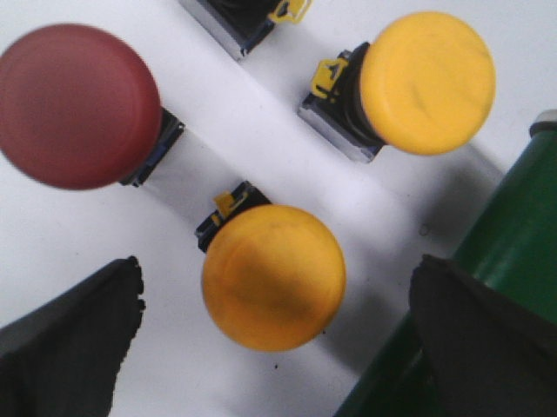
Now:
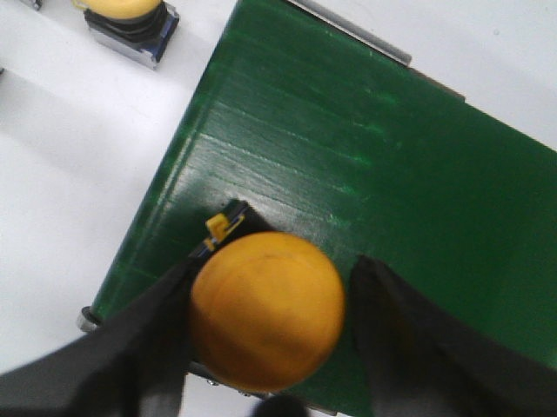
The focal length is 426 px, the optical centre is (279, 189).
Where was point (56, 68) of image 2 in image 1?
[242, 135]
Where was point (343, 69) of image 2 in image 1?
out of view
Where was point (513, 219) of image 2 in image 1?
out of view
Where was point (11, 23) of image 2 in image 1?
[203, 69]
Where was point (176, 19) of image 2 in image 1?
hidden
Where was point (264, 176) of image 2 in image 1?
hidden
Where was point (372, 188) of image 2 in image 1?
out of view
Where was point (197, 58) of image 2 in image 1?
[403, 152]
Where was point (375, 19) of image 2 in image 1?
out of view
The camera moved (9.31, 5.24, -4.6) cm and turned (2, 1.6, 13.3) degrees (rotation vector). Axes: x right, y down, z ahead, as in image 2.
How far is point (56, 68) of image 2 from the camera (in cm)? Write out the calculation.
In image 1: (242, 135)
Lens distortion: small
Without the rotation = (242, 135) rotated by (-2, -1.6, -13.3) degrees = (221, 161)
Shift in x = 221 − 56 = 165 px
Pixels from centre = 221 − 279 = -58 px
Depth = (focal length × move right − pixels from centre × move ahead) / shift = (426 × 9.31 − (-58) × (-4.6)) / 165 = (3966.06 − 266.8) / 165 = 3699.26 / 165 = 22.4 cm
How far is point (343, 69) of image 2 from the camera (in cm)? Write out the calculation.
In image 1: out of view, so can't triangulate
Depth by eye ≈ 18.7 cm
